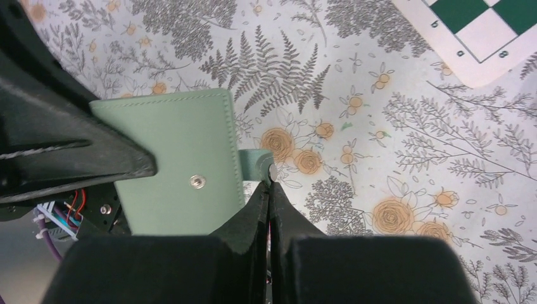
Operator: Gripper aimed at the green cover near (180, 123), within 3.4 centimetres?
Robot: no
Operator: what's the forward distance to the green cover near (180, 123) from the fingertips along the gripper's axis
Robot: I'd say 28 millimetres.
